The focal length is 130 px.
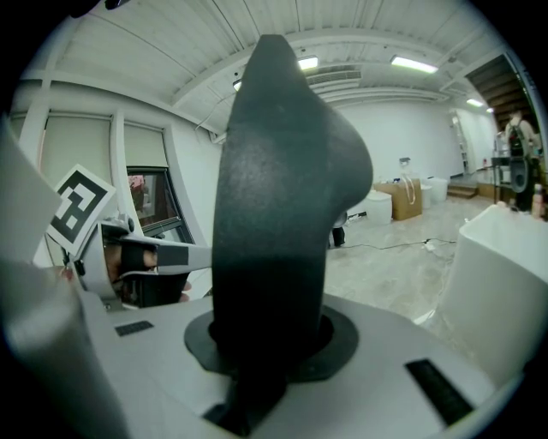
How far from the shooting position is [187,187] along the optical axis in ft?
5.12

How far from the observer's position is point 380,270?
1.02 metres

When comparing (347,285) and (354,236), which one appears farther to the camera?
(354,236)

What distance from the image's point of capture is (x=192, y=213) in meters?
1.61

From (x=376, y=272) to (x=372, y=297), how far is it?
0.33 meters

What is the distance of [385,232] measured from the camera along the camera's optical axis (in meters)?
1.58

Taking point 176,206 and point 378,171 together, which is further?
point 378,171

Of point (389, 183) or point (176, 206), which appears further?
point (389, 183)

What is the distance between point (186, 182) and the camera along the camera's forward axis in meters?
1.56

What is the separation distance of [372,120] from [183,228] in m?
4.10

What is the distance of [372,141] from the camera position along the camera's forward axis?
208.8 cm

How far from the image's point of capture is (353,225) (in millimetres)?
2270

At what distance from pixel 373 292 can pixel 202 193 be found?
2408 millimetres

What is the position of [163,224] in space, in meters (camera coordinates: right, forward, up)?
(-1.433, 1.363, -0.045)

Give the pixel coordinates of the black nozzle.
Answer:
(287, 171)

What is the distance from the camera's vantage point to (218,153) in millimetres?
2449

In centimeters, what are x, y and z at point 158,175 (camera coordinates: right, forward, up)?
(-163.5, 139.6, 63.7)

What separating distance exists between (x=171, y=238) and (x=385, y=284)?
2.76m
